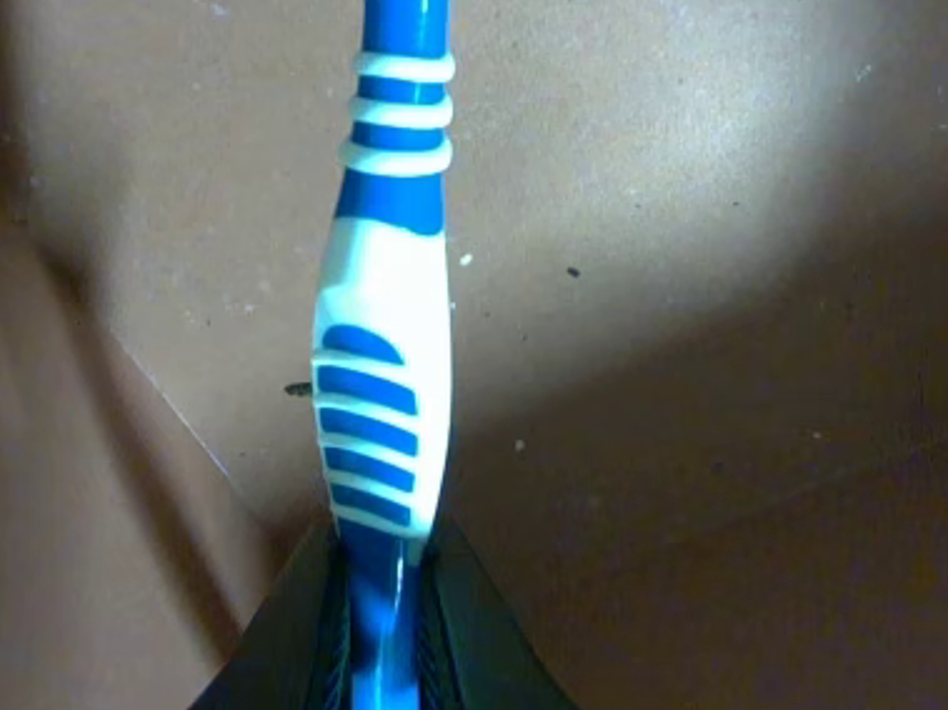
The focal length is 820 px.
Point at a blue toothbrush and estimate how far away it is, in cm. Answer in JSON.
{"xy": [381, 323], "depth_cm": 7.7}
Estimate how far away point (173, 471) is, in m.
0.152
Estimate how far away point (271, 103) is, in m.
0.132
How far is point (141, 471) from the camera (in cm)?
14.4
